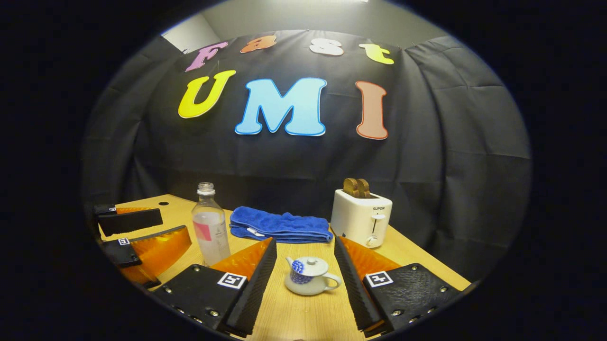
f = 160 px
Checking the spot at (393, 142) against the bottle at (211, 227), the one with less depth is the bottle at (211, 227).
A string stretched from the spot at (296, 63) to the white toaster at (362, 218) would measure 31.4 inches.
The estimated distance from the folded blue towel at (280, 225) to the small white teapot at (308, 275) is 11.1 inches.
